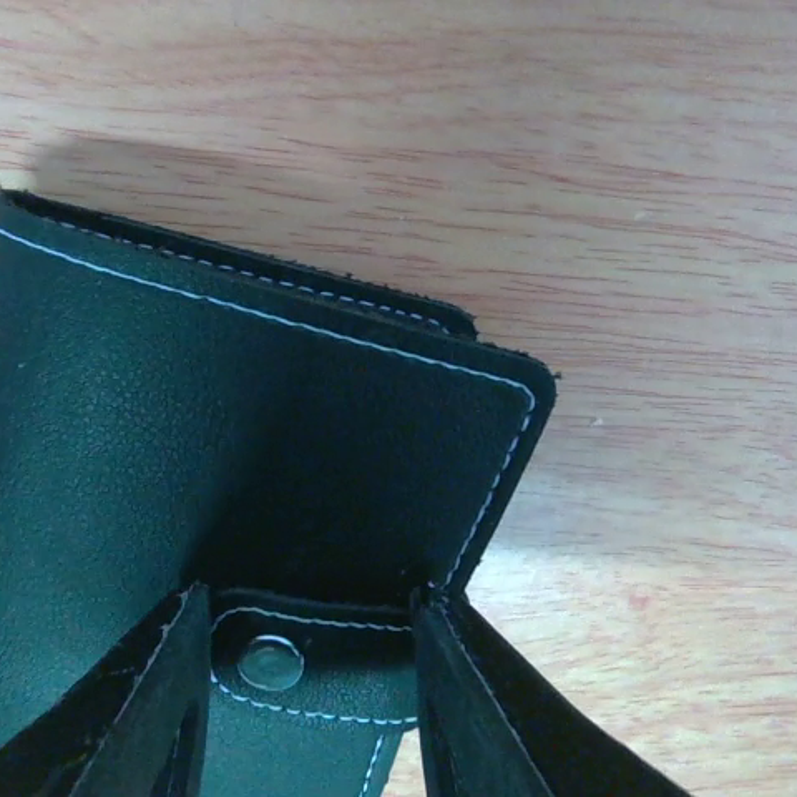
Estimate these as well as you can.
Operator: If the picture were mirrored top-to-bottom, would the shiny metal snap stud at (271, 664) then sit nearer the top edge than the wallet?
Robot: Yes
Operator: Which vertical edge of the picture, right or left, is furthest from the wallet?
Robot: Right
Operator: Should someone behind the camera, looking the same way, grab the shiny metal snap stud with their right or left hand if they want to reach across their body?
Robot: Right
